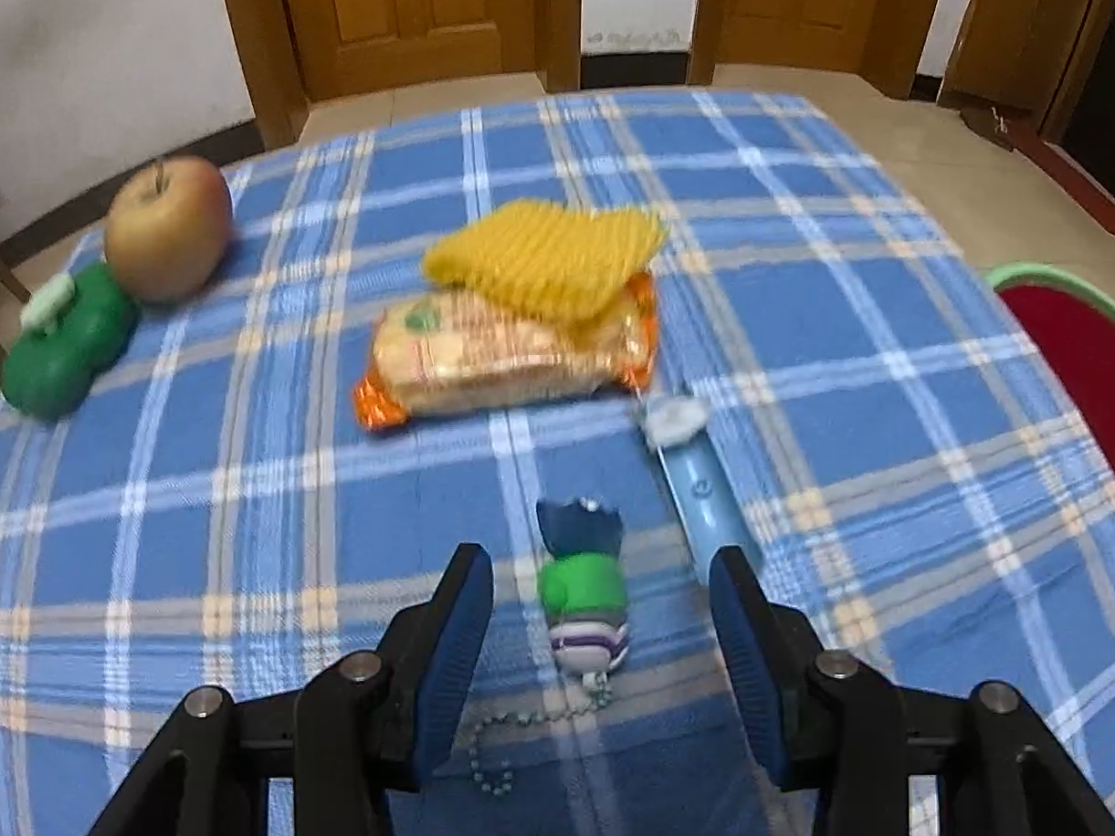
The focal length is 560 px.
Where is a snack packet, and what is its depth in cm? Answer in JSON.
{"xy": [443, 352], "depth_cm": 16.8}
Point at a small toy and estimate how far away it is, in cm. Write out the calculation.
Pixel: (580, 587)
Opposite edges: (539, 595), (626, 591)
Size in the image = sqrt((626 - 539)^2 + (595 - 591)^2) = 87 px
Actual size: about 2.1 cm
Distance from the camera = focal length * actual size / size in the image = 560 * 2.1 / 87 = 13.5 cm
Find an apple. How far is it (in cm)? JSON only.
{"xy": [169, 224], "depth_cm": 17.8}
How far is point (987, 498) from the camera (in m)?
0.168
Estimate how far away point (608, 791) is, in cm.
11.7
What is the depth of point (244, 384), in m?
0.184
